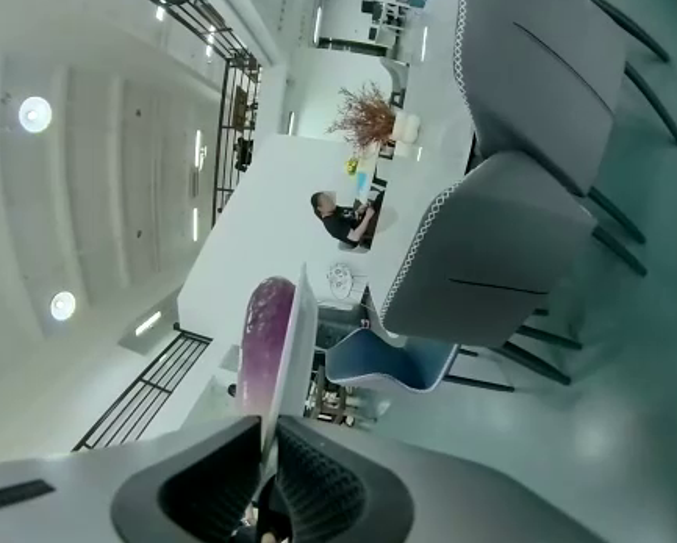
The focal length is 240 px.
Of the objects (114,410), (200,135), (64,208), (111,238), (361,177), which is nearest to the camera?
(361,177)

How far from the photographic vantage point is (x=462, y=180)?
339 mm

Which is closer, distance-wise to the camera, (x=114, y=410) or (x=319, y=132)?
(x=114, y=410)

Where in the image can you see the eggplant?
(265, 338)

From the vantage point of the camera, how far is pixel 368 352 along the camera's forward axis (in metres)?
1.083

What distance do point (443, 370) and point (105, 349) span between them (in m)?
5.956

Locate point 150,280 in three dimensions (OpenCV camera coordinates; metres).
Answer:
(-5.782, 0.131, 5.878)

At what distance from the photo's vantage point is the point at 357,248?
8.217 ft

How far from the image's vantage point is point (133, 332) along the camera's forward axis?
4.094 metres

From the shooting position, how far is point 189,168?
670.6cm

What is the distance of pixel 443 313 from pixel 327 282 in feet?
11.737

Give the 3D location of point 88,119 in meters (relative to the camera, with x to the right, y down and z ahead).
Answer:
(-4.912, -3.610, 2.861)

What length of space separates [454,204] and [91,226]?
22.126ft

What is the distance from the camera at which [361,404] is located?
9.618 feet

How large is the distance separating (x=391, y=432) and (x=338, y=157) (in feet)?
11.543

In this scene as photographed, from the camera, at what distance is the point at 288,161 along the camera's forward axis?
3.496 m

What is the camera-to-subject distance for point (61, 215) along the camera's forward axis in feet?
9.146

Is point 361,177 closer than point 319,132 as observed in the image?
Yes
